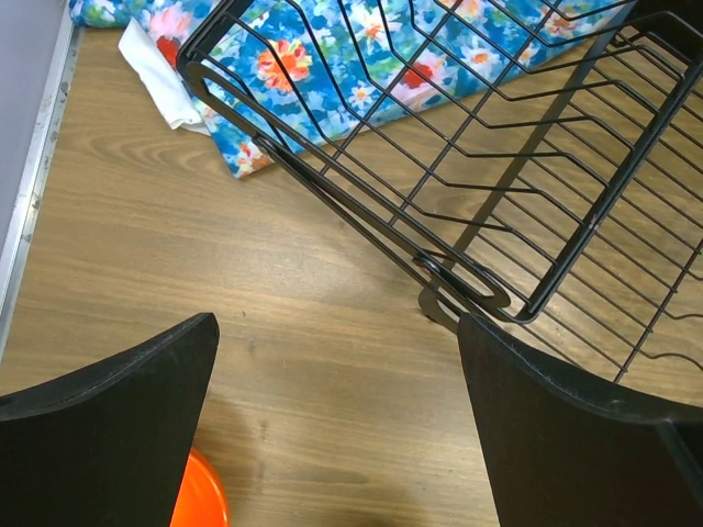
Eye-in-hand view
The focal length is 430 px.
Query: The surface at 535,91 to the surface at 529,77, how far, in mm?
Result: 13 millimetres
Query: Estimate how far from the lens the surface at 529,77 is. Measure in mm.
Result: 343 millimetres
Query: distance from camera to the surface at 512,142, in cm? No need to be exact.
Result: 34 centimetres
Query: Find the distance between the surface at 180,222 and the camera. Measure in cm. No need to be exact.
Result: 32 centimetres
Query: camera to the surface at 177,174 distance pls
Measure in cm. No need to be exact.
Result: 32 centimetres
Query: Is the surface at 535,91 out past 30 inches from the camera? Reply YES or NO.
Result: NO
